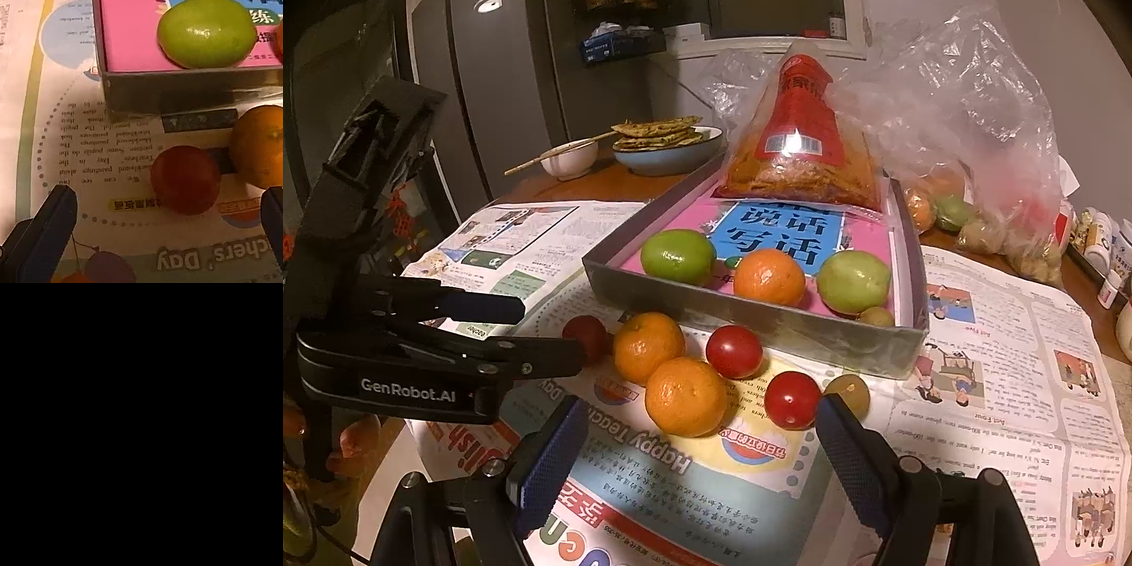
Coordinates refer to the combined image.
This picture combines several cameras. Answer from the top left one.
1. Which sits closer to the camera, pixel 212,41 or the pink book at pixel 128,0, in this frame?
pixel 212,41
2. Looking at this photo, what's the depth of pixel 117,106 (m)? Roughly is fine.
0.16 metres
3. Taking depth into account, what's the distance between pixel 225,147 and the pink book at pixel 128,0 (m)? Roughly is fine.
0.13 metres
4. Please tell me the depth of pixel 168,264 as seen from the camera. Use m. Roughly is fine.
0.14 metres
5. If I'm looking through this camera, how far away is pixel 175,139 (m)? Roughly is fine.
0.17 metres
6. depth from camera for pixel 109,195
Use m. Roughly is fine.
0.15 metres
